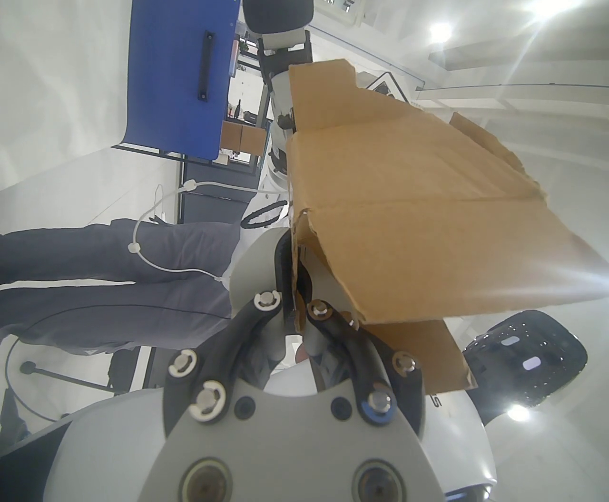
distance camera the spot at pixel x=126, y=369 1258 millimetres
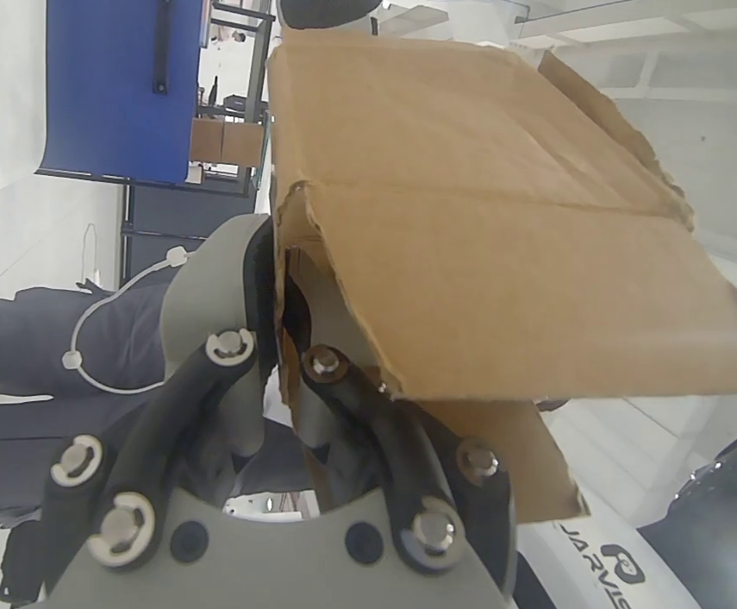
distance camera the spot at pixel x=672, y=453 4360 millimetres
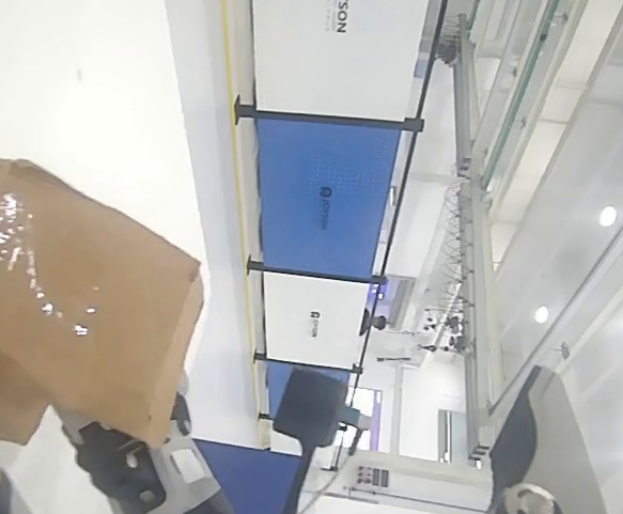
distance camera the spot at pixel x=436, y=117 6380 millimetres
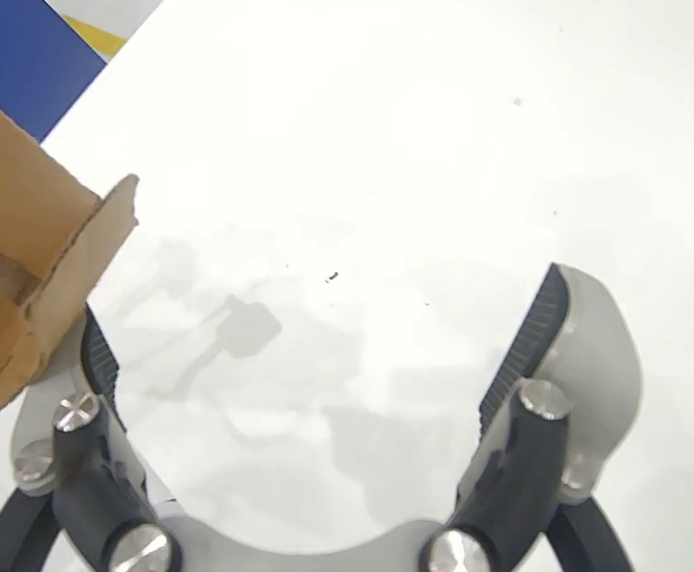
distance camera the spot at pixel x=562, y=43 372 millimetres
